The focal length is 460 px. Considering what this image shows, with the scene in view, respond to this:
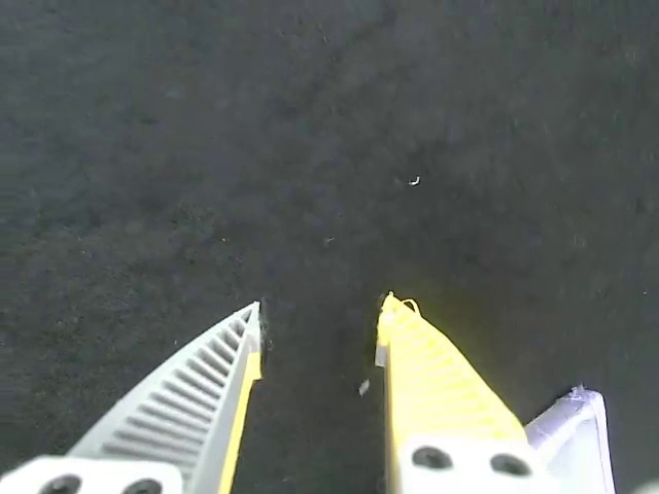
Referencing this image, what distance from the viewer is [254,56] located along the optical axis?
19.5cm

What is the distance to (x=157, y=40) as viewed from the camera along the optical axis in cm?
19.0

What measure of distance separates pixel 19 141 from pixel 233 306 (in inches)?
4.28

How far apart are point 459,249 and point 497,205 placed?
27 mm

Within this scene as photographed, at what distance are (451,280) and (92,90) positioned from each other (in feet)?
0.569

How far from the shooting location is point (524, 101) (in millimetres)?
210

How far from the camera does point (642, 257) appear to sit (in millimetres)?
226

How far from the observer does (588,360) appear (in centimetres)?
23.4

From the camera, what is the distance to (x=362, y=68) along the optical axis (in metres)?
0.200

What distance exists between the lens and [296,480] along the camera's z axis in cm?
21.7

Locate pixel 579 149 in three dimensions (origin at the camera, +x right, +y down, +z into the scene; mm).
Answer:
(116, -46, 216)

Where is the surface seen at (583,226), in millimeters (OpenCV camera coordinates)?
(120, -10, 220)

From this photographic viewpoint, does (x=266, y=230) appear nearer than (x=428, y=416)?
No

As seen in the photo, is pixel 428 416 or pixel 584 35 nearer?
pixel 428 416

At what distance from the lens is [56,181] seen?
0.191 meters

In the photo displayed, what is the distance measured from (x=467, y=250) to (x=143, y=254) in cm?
14.3

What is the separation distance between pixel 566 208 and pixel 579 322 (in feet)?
0.187

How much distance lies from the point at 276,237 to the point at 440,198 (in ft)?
0.247

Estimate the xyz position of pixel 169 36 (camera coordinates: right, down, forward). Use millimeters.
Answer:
(-65, -86, 191)

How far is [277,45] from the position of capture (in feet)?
0.641
